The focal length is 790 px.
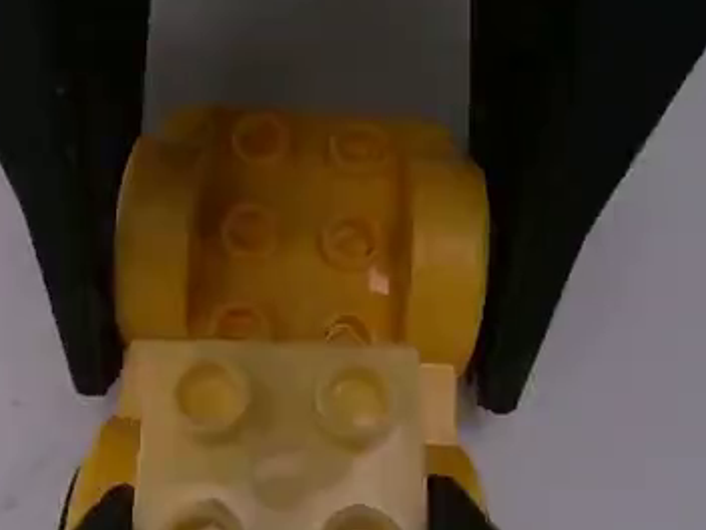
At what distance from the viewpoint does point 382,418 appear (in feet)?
0.29

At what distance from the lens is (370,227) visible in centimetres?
11.9

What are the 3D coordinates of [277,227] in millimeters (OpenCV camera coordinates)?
(-11, -6, 117)

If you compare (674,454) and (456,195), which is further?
(674,454)

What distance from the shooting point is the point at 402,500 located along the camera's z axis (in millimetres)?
86

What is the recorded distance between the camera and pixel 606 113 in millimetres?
95

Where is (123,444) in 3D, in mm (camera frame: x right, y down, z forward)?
(-31, 24, 105)

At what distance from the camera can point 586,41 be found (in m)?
0.09

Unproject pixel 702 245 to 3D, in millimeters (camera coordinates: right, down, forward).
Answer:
(66, -4, 156)

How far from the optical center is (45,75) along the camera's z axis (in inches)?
3.54

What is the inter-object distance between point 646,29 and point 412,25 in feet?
0.27

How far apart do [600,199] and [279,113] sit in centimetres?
4.9

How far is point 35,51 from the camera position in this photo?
8.8 centimetres

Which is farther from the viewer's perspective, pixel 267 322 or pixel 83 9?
pixel 267 322

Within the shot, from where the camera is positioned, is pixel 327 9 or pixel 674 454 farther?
pixel 327 9

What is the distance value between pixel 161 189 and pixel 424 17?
3.21 inches

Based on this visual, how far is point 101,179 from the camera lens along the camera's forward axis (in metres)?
0.10

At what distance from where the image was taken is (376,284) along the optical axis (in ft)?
0.39

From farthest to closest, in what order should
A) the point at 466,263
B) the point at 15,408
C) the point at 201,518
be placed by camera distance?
1. the point at 15,408
2. the point at 466,263
3. the point at 201,518

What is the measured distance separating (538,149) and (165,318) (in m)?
0.06

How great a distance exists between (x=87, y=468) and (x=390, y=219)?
5.6 centimetres

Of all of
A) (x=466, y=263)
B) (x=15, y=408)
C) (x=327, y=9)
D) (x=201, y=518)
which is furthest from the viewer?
(x=327, y=9)
